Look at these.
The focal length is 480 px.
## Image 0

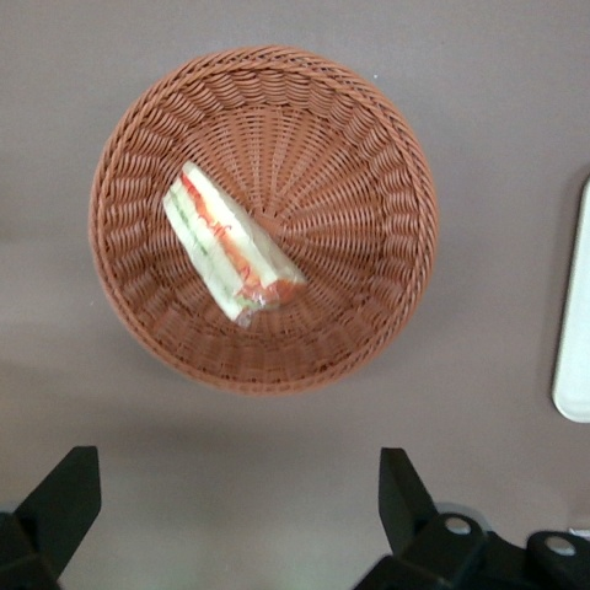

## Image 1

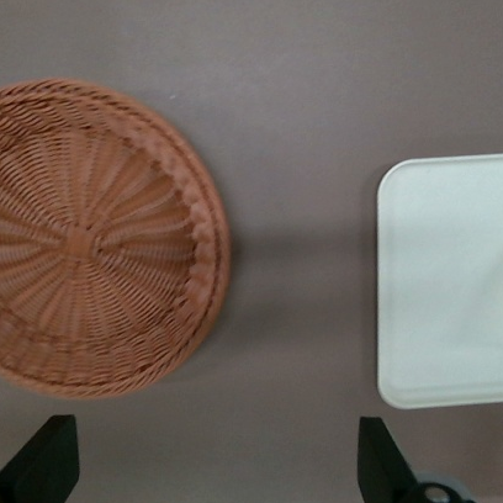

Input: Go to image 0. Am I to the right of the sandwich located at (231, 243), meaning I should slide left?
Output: yes
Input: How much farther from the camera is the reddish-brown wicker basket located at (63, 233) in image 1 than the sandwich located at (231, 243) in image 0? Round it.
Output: 11 cm
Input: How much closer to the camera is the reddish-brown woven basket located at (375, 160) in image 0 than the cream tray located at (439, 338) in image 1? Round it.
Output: 10 cm
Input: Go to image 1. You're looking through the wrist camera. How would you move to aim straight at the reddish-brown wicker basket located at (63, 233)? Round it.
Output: left: 18 cm, up: 4 cm
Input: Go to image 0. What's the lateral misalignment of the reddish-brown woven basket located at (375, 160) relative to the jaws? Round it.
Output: right: 10 cm
